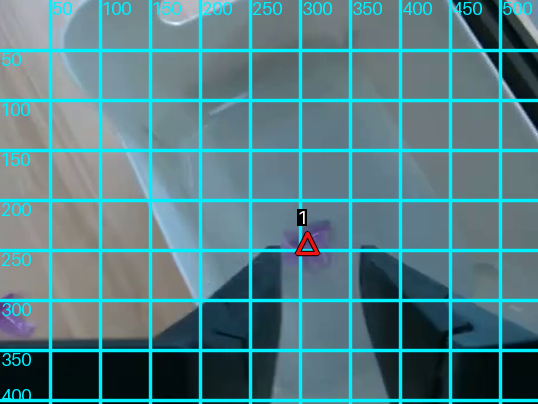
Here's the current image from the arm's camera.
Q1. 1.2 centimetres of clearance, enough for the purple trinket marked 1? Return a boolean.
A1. false

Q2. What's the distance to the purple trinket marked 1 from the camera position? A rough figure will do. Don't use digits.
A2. twenty centimetres

